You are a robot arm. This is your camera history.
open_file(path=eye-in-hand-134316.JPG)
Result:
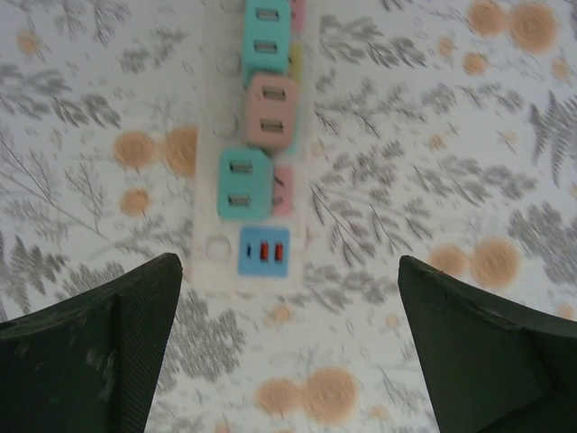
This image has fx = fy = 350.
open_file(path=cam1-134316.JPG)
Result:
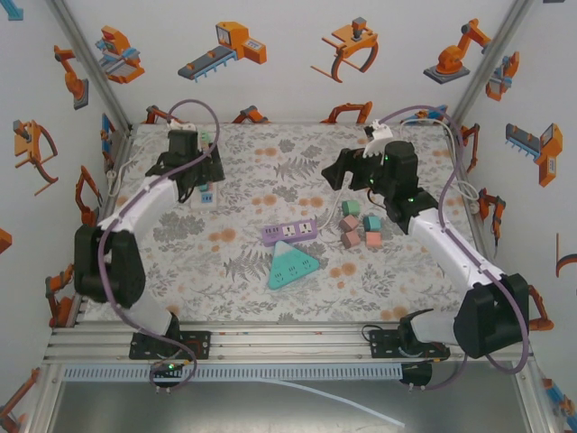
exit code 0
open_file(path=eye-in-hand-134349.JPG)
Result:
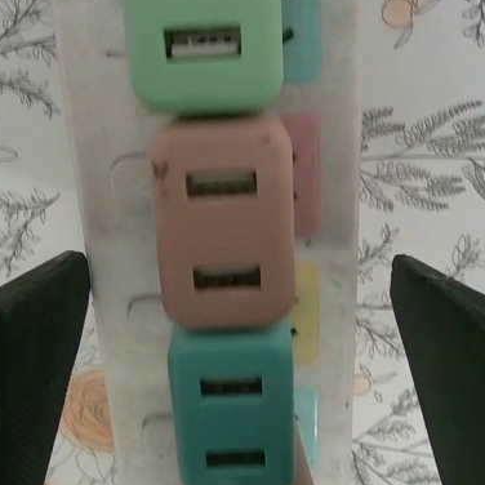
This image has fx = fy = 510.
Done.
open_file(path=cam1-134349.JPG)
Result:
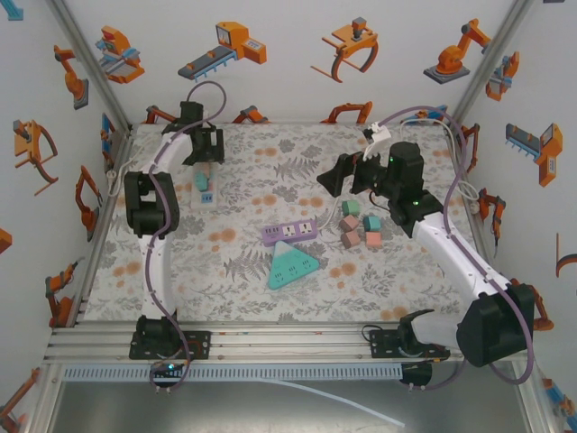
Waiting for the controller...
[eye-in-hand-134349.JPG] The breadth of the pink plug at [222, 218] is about 25 millimeters.
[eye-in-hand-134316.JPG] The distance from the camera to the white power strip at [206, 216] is 241 millimeters.
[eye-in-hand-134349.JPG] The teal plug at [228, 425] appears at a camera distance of 105 millimeters.
